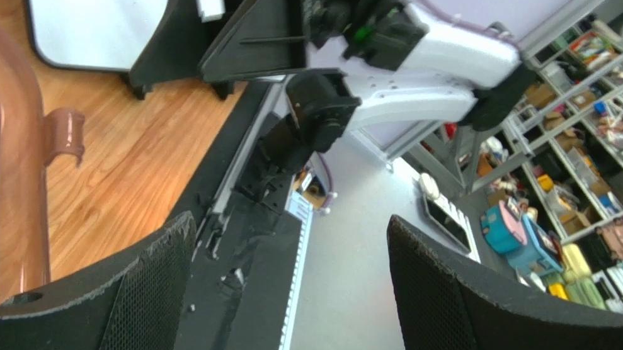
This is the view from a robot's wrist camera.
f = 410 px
The surface at (613, 209) sits 371.3cm from the camera.
The z-distance from the camera to the surface at (70, 242) is 31.9cm.
Relative to the camera, the surface at (546, 244) is deeper than the surface at (520, 89) by 311.9cm.
The segment joining the surface at (70, 242) and the surface at (520, 89) has a length of 55.1cm.
The vector from the surface at (546, 244) to the surface at (562, 11) has a length of 350.3cm.
The distance between the lens and the surface at (562, 11) is 70.4cm.
